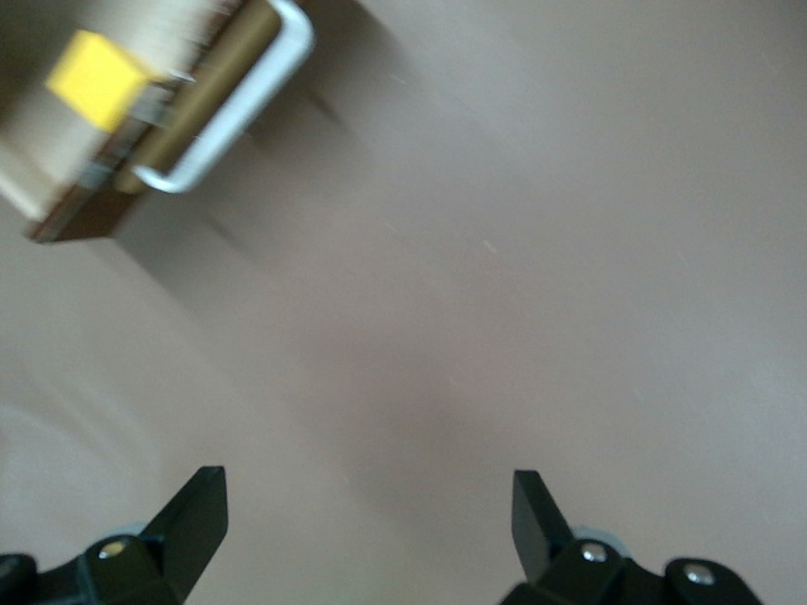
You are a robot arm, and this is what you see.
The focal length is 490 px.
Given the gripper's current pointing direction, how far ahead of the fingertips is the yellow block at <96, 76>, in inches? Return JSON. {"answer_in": 7.9}
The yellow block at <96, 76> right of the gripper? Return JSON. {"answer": false}
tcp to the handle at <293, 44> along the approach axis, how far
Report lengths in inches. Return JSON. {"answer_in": 8.2}
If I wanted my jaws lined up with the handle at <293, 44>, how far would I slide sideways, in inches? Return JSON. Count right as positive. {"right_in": -2.7}
